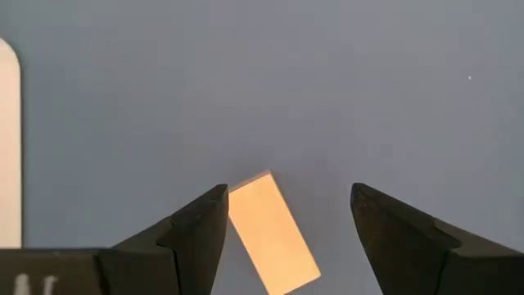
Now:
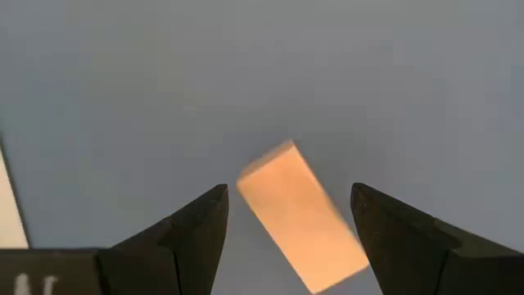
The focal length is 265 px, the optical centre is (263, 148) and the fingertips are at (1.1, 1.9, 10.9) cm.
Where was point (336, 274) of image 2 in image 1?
[294, 282]
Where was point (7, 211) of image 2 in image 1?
[11, 209]
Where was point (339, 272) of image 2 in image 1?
[296, 281]
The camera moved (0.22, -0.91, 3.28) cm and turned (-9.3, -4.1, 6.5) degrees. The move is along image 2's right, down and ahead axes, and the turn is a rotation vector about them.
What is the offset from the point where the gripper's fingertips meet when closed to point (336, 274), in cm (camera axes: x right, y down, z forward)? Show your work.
Same point in image 1: (294, 282)
Lens distortion: small
Corrected for the turn = (294, 282) rotated by (9.3, 4.1, -6.5) degrees = (323, 228)
Disparity in y = 228 - 274 = -46 px
Pixels from centre = 228 - 148 = 80 px
Depth = (focal length * move down - pixels from centre * move ahead) / disparity = (265 * (-0.91) - 80 * 3.28) / (-46) = (-241.15 - 262.4) / (-46) = -503.55 / (-46) = 10.9 cm
Right of the camera = (x - centre x) * depth / focal length = (336 - 263) * 10.9 / 265 = 3.0 cm
Down from the camera = (y - centre y) * depth / focal length = (274 - 148) * 10.9 / 265 = 5.2 cm
From the fingertips = (right, down, depth) - fingertips = (3.0, 5.2, 10.9) - (1.1, 1.9, 10.9) = (1.9, 3.3, 0.0) cm
Between the fingers? no
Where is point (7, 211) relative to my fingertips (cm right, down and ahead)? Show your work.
Same point in image 1: (11, 209)
Lens distortion: small
Corrected for the turn = (11, 209) rotated by (9.3, 4.1, -6.5) degrees = (57, 187)
Disparity in x = 57 - 7 = 50 px
Pixels from centre = 57 - 263 = -206 px
Depth = (focal length * move right - pixels from centre * move ahead) / disparity = (265 * 0.22 - (-206) * 3.28) / 50 = (58.3 - (-675.68)) / 50 = 733.98 / 50 = 14.7 cm
Right of the camera = (x - centre x) * depth / focal length = (7 - 263) * 14.7 / 265 = -14.2 cm
Down from the camera = (y - centre y) * depth / focal length = (211 - 148) * 14.7 / 265 = 3.5 cm
From the fingertips = (right, down, depth) - fingertips = (-14.2, 3.5, 14.7) - (1.1, 1.9, 10.9) = (-15.3, 1.6, 3.8) cm
Between the fingers? no
